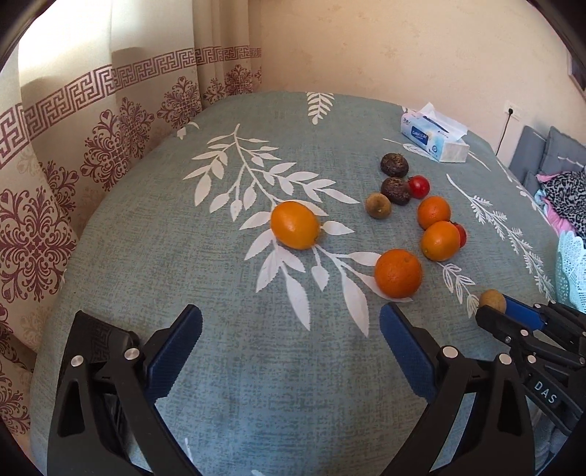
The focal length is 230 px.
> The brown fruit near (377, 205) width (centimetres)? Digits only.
2.8
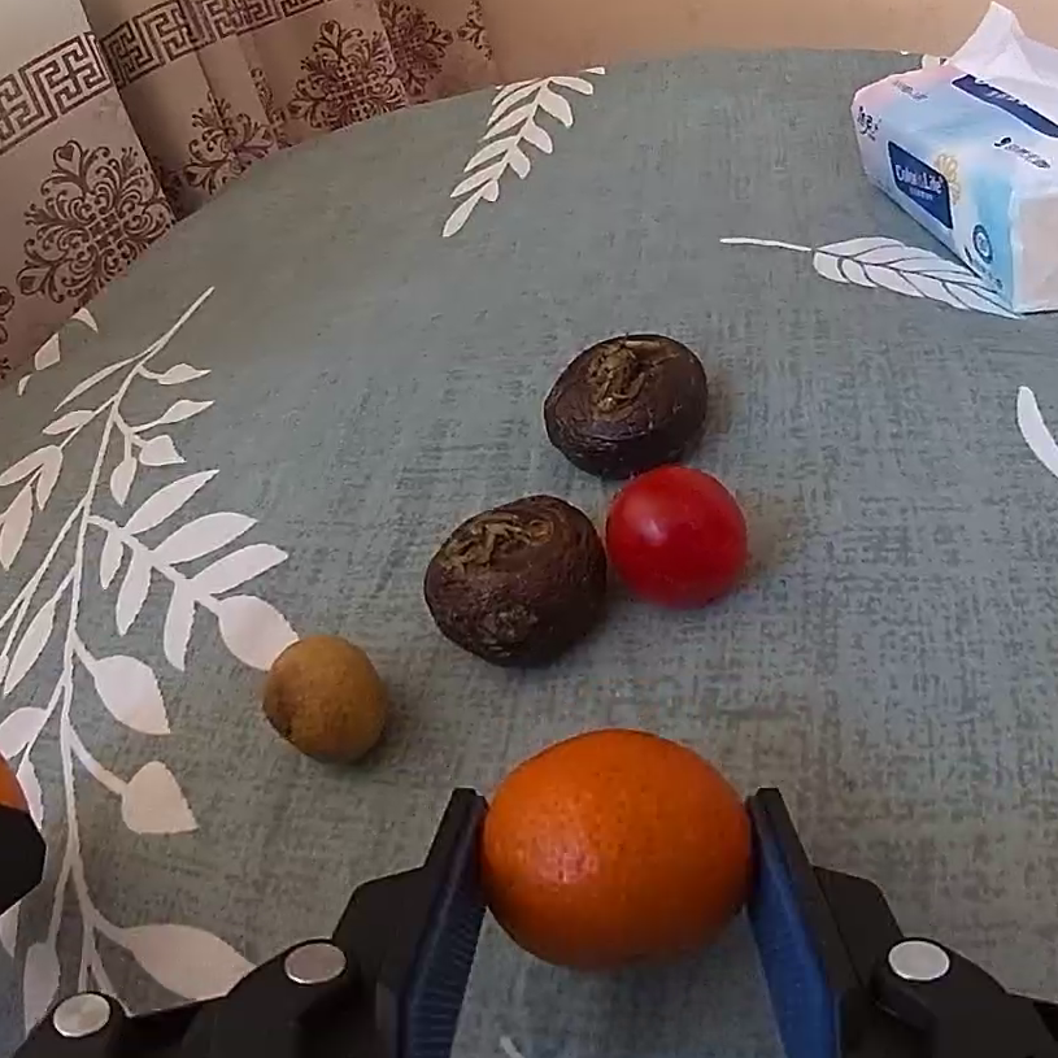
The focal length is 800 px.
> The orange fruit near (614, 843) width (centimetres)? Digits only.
3.7
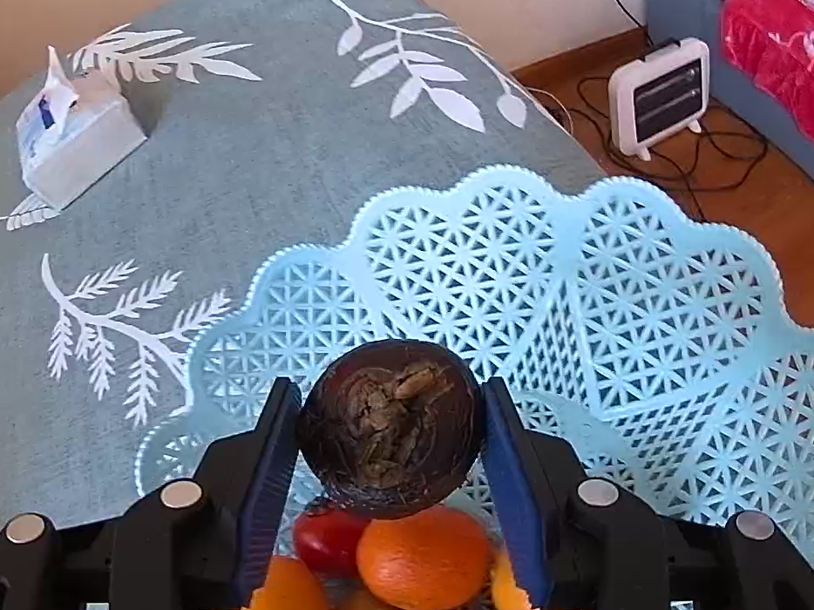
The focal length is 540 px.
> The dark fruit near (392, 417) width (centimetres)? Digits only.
4.0
